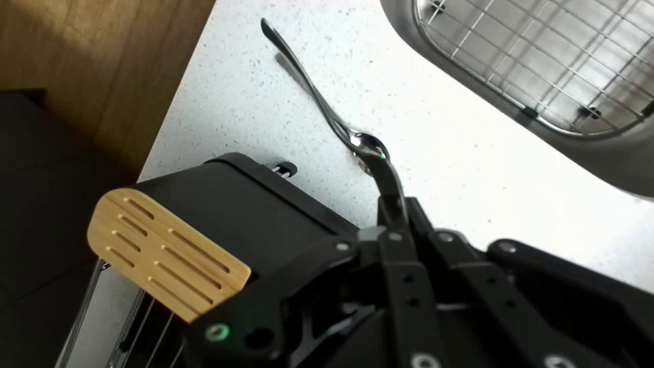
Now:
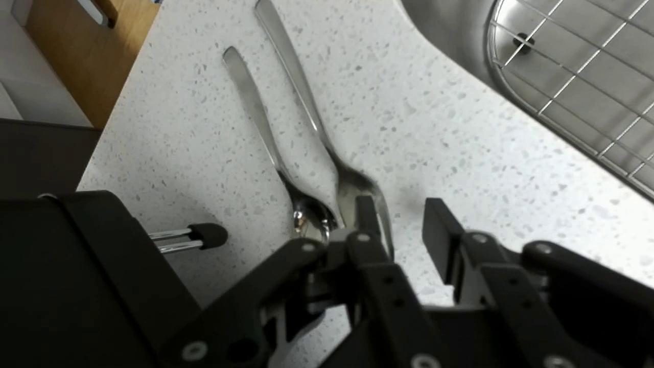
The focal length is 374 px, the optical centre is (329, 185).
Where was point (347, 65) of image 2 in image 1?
[364, 60]
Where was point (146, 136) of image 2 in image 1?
[214, 111]
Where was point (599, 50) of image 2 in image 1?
[483, 13]
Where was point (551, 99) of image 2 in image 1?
[457, 47]
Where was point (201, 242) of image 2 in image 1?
[288, 173]
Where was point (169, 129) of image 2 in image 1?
[235, 105]
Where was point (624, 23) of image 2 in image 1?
out of view
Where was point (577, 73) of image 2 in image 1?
[471, 29]
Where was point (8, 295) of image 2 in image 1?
[257, 206]
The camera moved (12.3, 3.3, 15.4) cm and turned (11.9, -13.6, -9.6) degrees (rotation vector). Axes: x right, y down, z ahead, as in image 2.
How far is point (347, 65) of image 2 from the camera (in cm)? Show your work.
Same point in image 1: (364, 60)
Lens distortion: small
Corrected for the turn = (364, 60) rotated by (-11.9, 13.6, 9.6) degrees = (468, 152)
Parallax in x = 468 − 347 = 121 px
Pixels from centre = 468 − 329 = 139 px
Depth = (focal length × move right − pixels from centre × move ahead) / parallax = (374 × 12.3 − 139 × 15.4) / 121 = (4600.2 − 2140.6) / 121 = 2459.6 / 121 = 20.3 cm
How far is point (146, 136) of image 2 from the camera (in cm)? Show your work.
Same point in image 1: (214, 111)
Lens distortion: small
Corrected for the turn = (214, 111) rotated by (-11.9, 13.6, 9.6) degrees = (314, 181)
Parallax in x = 314 − 146 = 168 px
Pixels from centre = 314 − 329 = -15 px
Depth = (focal length × move right − pixels from centre × move ahead) / parallax = (374 × 12.3 − (-15) × 15.4) / 168 = (4600.2 − (-231)) / 168 = 4831.2 / 168 = 28.8 cm
